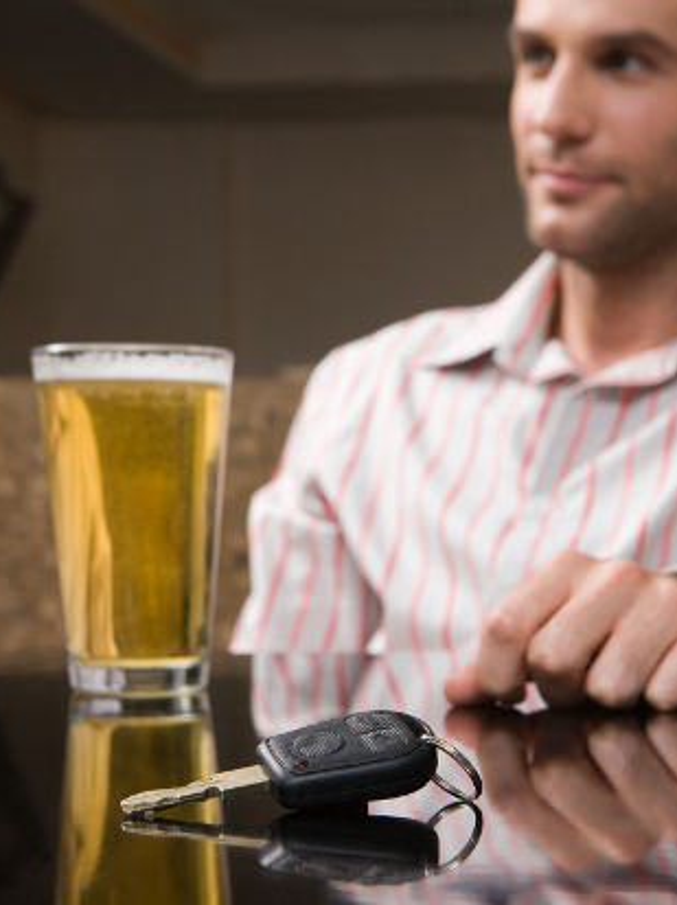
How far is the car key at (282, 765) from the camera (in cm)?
37.7
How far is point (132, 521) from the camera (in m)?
0.588
